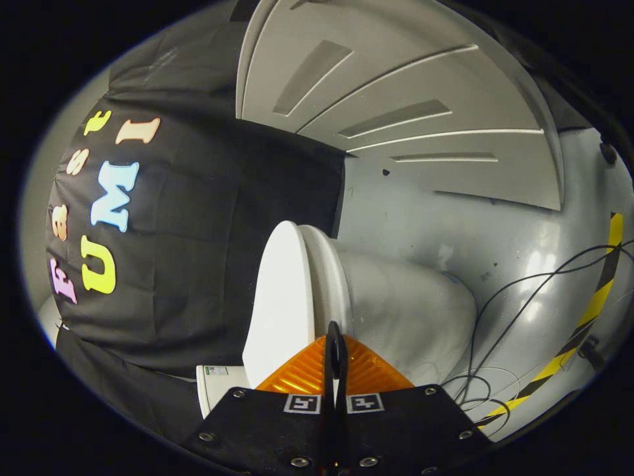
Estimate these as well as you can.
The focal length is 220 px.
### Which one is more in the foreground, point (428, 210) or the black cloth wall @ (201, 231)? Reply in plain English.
It looks like point (428, 210) is nearer.

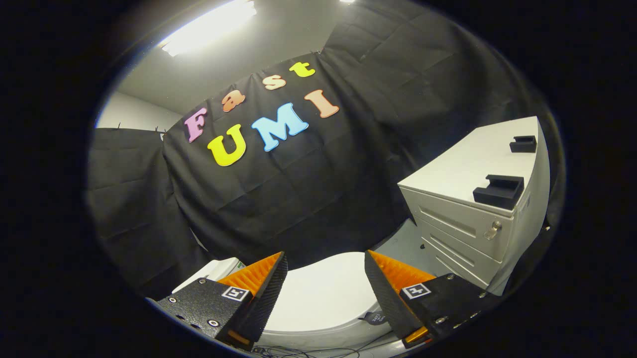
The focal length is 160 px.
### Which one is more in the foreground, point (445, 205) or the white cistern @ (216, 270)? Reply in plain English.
It looks like point (445, 205) is nearer.

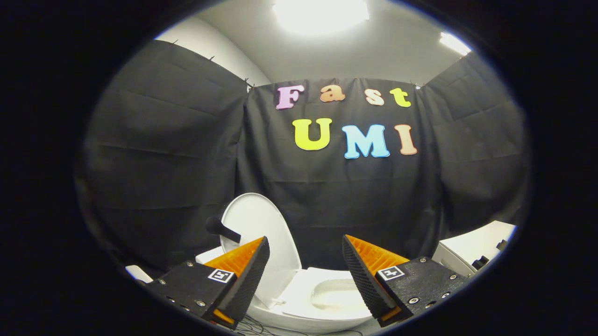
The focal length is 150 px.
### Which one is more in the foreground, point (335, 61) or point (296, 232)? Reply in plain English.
It looks like point (296, 232) is nearer.

